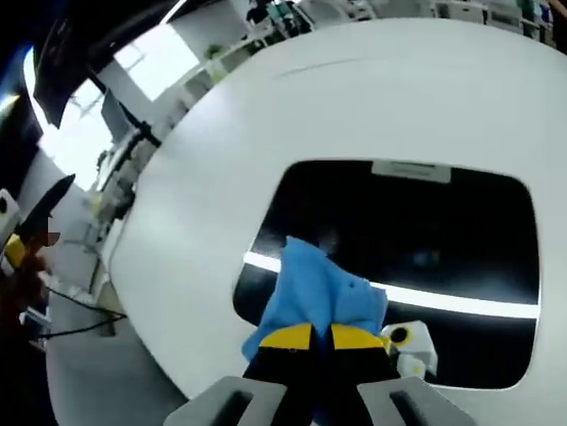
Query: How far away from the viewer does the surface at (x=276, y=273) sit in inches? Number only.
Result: 6.3
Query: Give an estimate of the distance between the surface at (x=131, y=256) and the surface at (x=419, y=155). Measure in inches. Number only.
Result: 18.3
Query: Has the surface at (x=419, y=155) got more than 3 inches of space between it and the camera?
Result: yes
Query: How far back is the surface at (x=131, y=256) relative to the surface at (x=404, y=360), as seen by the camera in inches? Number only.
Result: 9.8
